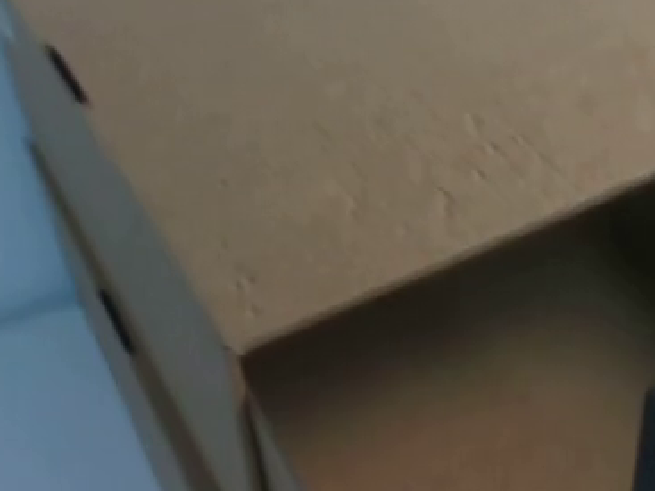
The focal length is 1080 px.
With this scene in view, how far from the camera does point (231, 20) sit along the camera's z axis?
417mm

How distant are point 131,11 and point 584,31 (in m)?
0.175

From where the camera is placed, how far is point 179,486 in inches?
19.58

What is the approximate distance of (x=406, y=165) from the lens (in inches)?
13.63

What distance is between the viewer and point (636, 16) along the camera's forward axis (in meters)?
0.390

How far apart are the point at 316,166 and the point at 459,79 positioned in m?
0.064

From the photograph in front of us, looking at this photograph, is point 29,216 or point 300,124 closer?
point 300,124

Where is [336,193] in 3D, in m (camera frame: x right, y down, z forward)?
(0.003, -0.016, 0.340)

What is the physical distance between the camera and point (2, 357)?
0.702m

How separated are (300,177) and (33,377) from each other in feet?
1.306

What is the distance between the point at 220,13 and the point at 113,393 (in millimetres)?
324

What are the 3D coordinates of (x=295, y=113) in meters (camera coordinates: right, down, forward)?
(-0.011, -0.045, 0.371)

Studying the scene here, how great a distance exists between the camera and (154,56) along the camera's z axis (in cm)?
40.5

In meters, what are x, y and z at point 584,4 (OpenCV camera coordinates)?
(0.094, -0.089, 0.399)

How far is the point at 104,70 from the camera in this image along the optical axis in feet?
1.318

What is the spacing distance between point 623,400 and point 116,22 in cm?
29.5

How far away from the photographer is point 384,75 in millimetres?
382

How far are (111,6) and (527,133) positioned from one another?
0.599 ft

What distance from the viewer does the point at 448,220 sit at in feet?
1.070
